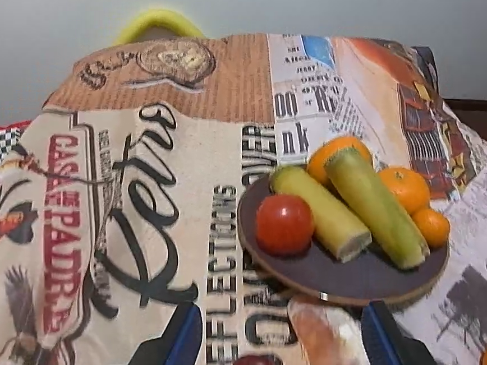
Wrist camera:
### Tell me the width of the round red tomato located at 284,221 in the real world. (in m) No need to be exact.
0.04

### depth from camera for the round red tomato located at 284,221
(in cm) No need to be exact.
26

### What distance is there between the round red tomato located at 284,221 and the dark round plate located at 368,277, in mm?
82

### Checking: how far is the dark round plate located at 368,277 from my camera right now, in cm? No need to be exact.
27

